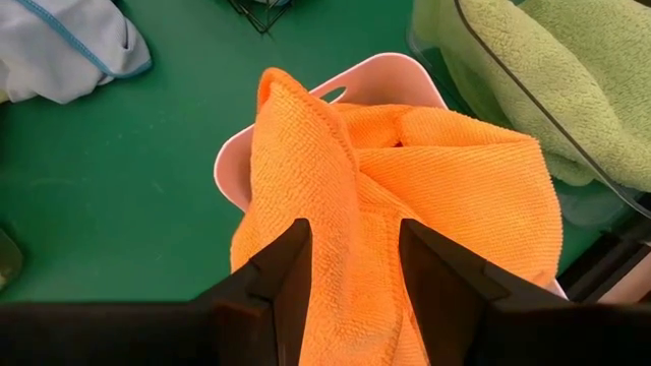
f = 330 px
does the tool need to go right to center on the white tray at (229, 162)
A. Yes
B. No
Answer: B
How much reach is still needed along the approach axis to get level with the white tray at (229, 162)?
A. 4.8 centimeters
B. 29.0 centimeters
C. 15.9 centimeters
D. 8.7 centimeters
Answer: D
